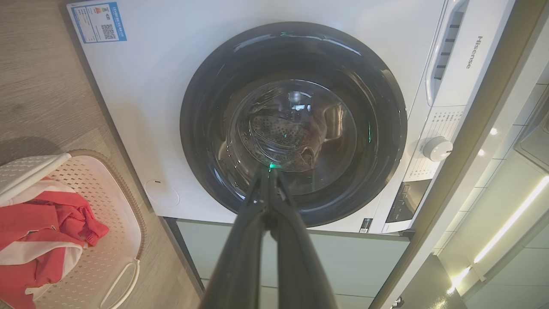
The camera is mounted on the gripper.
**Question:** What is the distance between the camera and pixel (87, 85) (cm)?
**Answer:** 45.8 cm

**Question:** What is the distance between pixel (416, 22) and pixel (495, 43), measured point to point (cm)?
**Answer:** 13.8 cm

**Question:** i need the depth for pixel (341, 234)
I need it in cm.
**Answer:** 65.1 cm

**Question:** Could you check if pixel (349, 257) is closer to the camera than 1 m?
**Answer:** Yes

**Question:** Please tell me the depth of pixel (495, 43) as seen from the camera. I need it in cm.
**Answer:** 32.4 cm

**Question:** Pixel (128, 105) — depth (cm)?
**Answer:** 50.8 cm

